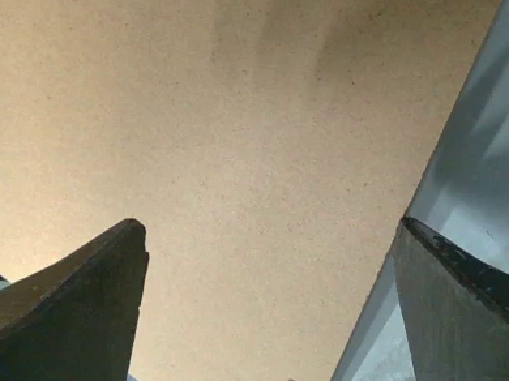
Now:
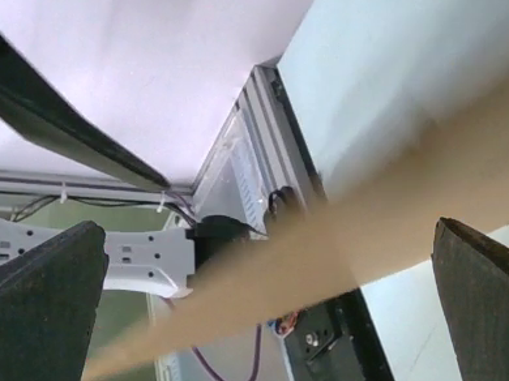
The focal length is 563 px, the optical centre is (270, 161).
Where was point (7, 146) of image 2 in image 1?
out of view
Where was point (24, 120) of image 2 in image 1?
moved
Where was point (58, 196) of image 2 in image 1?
out of view
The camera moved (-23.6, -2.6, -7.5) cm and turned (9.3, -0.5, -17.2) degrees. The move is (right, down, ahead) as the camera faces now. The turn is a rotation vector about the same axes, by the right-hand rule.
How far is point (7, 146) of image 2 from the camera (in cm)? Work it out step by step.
In image 1: out of view, so can't triangulate
Estimated depth: about 81.6 cm
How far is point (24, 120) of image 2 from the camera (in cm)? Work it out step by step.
In image 1: it moved, so can't triangulate
Estimated depth: about 20.7 cm
